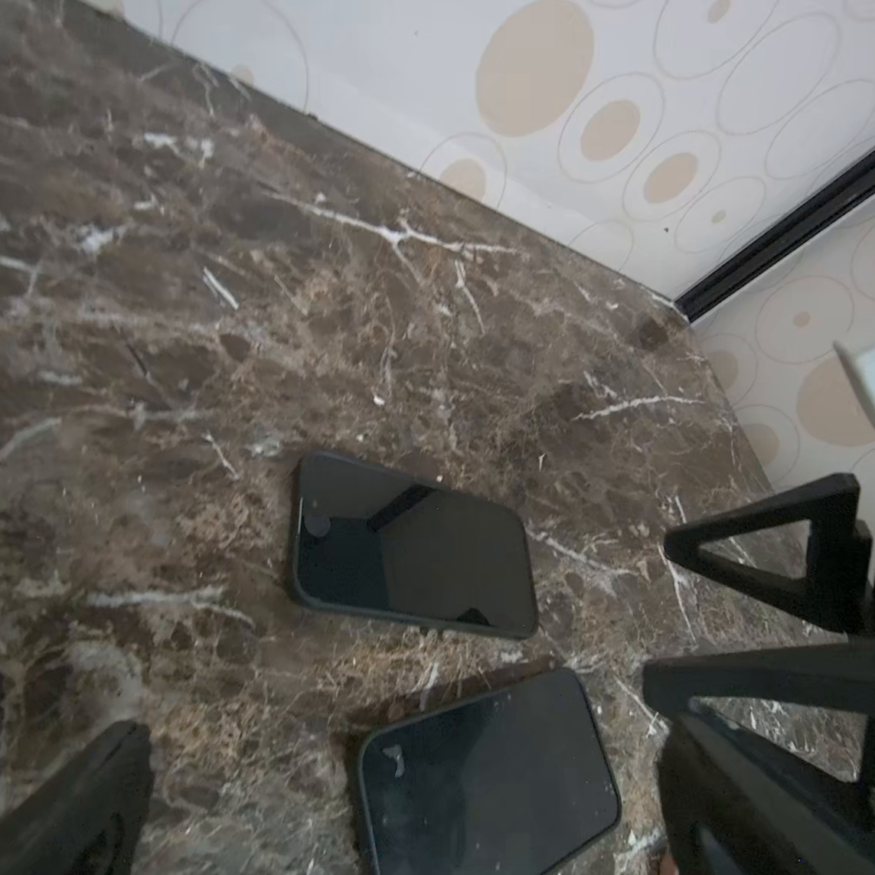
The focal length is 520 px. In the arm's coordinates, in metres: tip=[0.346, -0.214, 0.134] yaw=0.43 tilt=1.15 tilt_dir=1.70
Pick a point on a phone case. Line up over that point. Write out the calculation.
Phone case: at (302, 598)
Where the gripper would land: (200, 794)
Error right in the picture ≈ 0.025 m
Error up in the picture ≈ 0.067 m
Picture right, in the arm's axes = (cos(yaw), sin(yaw)) = (cos(0.43), sin(0.43)) = (0.909, 0.417)
Picture up, in the arm's axes = (-sin(yaw), cos(yaw)) = (-0.417, 0.909)
Move = error right * picture right + error up * picture up = 0.025 * (0.909, 0.417) + 0.067 * (-0.417, 0.909) = (-0.005, 0.071) m
New position = tip + move = (0.346, -0.214) + (-0.005, 0.071) = (0.341, -0.143) m
Length of the move = sqrt((-0.005)^2 + 0.071^2) = 0.071 m
Lined up to begin with (within 0.02 m)? 0.071 >= 0.02, so no
